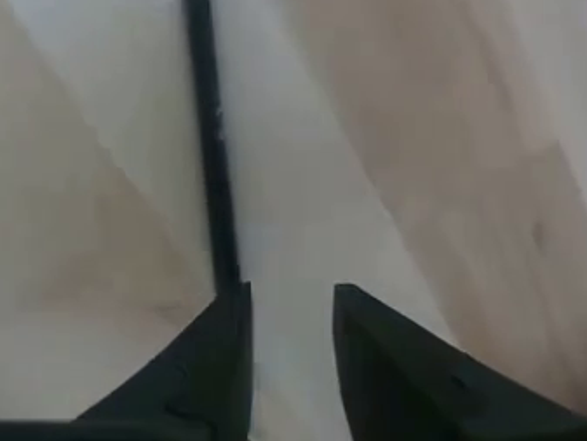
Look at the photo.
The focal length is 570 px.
**Not the pixel distance, the real one: how far is the point at [436, 365] from the thin dark handle at [202, 115]?
(A) 22.0 centimeters (B) 14.8 centimeters (C) 10.0 centimeters (D) 6.7 centimeters**
D

**Compute the depth of the point at [479, 65] in camera coordinates.
(A) 8.1 centimeters (B) 12.6 centimeters**
B

**So how far is the point at [349, 291] from the point at [91, 138]?
(A) 5.9 centimeters (B) 9.7 centimeters (C) 3.5 centimeters**
A

**please estimate depth for the point at [349, 291]
(A) 5.5 centimeters (B) 10.3 centimeters (C) 2.9 centimeters (D) 1.6 centimeters**
B

